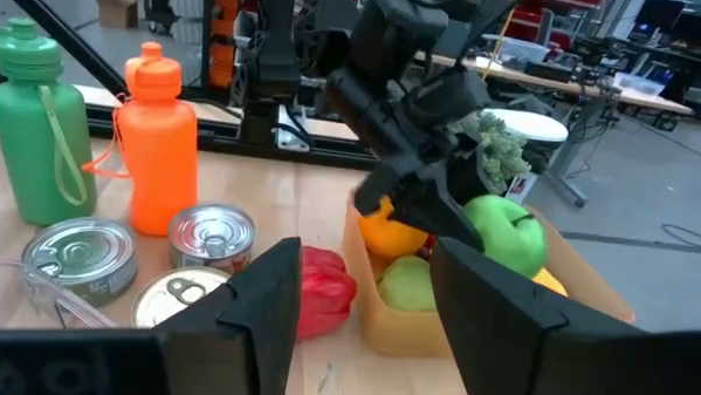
Q: Is the tin at (81, 250) inside 600 millimeters of the manipulator's finger tips?
(1) No
(2) Yes
A: (2)
Q: Is the bottle at (36, 106) inside 140 millimeters of the manipulator's finger tips?
(1) Yes
(2) No
A: (2)
Q: Is the green pear at (405, 287) inside 500 millimeters of the manipulator's finger tips?
(1) No
(2) Yes
A: (2)
Q: Is the glossy red plastic pepper at (328, 284) inside 390 millimeters of the manipulator's finger tips?
(1) No
(2) Yes
A: (2)
